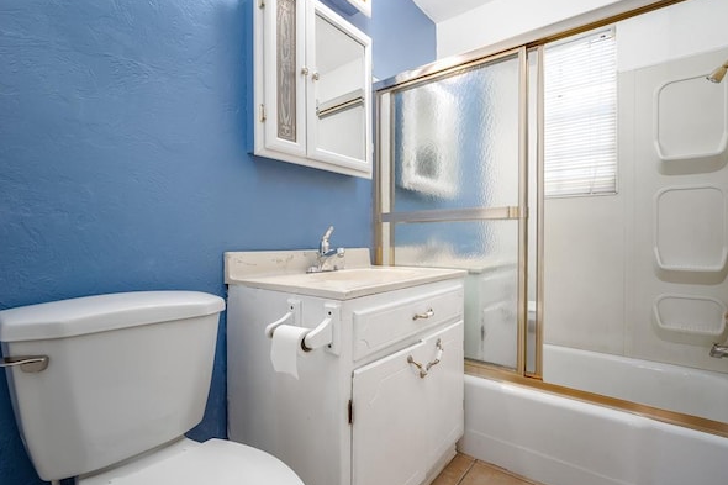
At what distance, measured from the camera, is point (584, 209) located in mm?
1874

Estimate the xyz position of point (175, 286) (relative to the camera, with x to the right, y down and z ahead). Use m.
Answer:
(-0.58, 0.14, 1.06)

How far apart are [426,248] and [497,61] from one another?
0.89m

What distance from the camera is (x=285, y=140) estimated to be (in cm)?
126

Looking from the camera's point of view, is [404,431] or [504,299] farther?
[504,299]

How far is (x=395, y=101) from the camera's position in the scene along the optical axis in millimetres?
1832

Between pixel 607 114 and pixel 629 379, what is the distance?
1417 millimetres

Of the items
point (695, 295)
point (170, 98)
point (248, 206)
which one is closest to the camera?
point (170, 98)

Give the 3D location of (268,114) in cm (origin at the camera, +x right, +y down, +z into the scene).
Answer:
(-33, -45, 121)

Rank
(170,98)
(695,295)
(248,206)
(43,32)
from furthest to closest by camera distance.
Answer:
(695,295)
(248,206)
(170,98)
(43,32)

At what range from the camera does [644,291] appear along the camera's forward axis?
1699 millimetres

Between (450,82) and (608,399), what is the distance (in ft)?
4.85

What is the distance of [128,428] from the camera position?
784 millimetres

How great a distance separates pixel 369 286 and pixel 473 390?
0.83 meters

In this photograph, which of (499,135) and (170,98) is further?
(499,135)

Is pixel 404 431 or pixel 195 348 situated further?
pixel 404 431

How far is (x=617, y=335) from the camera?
178 centimetres

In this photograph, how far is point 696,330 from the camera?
155 cm

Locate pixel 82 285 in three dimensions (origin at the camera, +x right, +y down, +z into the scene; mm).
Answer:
(-722, 112, 893)

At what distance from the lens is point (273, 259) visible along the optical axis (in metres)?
1.29

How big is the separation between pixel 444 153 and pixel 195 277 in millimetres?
1203

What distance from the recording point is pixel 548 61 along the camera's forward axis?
1.97m

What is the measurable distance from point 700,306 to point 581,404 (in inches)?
36.6
